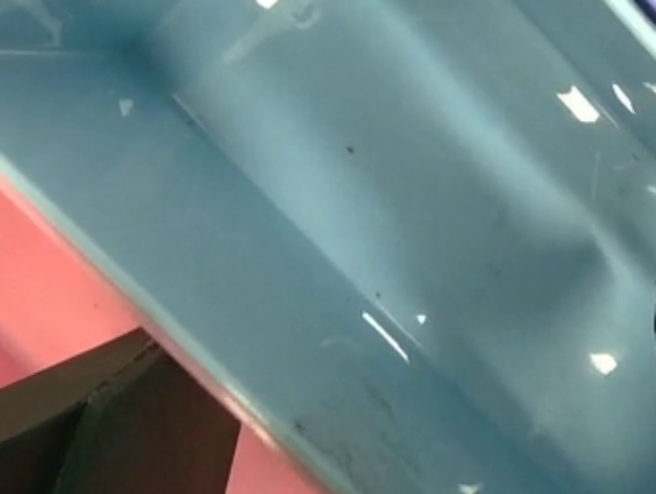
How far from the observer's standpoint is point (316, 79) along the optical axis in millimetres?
163

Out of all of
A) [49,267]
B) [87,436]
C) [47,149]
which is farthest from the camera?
[49,267]

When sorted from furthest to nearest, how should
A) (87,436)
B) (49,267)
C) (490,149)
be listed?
1. (49,267)
2. (490,149)
3. (87,436)

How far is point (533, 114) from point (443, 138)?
2.0 centimetres

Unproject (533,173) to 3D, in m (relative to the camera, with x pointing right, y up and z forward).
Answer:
(0.044, 0.016, 0.160)

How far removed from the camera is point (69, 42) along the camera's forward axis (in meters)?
0.142

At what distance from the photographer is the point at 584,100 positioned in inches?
6.05

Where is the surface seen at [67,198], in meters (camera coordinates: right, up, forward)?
(-0.035, 0.007, 0.109)

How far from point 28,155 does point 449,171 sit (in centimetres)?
8.5

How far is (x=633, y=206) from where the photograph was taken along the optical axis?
0.515 feet

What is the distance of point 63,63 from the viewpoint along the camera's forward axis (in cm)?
14.1

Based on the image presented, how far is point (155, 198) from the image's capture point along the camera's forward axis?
130 millimetres

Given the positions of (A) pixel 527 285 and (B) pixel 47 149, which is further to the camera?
(A) pixel 527 285

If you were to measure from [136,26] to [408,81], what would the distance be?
56 millimetres

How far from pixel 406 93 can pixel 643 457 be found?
0.324ft

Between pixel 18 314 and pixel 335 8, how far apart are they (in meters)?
0.103

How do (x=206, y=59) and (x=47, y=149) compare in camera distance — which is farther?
(x=206, y=59)

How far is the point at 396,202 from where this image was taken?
166mm

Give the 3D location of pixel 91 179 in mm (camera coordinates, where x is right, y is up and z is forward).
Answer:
(-34, 10, 118)

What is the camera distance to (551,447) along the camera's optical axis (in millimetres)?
172

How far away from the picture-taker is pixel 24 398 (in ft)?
0.311

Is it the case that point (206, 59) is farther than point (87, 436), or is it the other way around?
point (206, 59)

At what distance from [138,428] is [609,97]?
10.3cm
